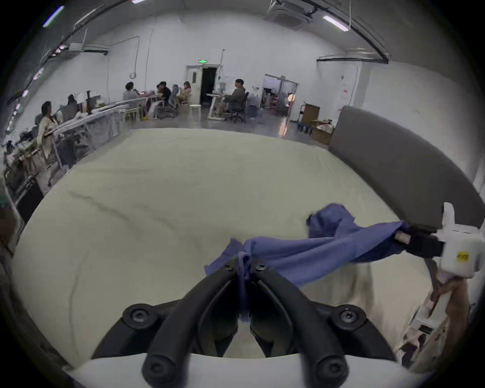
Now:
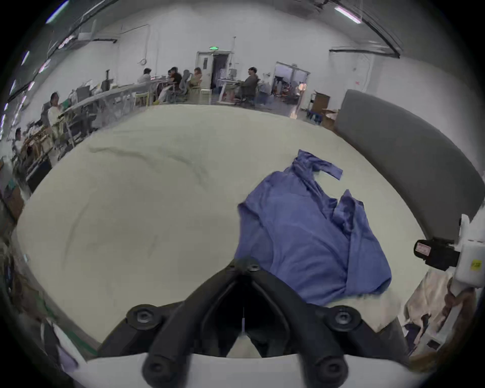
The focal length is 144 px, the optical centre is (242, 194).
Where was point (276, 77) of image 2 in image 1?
[264, 89]
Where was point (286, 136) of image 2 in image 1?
[284, 169]
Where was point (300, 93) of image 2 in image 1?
[289, 104]
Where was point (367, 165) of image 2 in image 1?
[367, 190]
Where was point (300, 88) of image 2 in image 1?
[289, 99]
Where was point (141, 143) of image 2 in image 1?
[122, 192]
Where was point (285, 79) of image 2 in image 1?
[273, 90]
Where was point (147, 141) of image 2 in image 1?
[128, 188]
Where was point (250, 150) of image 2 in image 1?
[249, 201]
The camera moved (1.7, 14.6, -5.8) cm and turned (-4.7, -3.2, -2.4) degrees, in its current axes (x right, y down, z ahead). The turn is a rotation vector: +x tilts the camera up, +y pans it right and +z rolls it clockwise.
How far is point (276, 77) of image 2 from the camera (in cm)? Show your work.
Same point in image 1: (264, 89)
Lens distortion: too large to triangulate
Depth ≈ 506.5 cm
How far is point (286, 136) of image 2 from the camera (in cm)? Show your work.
Same point in image 1: (284, 169)
Lens distortion: too large to triangulate
Depth ≈ 71.8 cm
